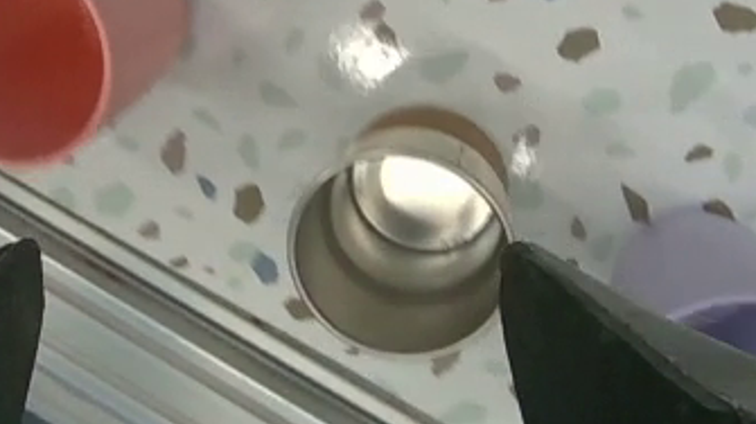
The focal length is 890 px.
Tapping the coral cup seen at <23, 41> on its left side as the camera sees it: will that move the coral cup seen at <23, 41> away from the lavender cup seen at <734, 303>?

no

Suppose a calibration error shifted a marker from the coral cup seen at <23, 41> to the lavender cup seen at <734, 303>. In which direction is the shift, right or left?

right

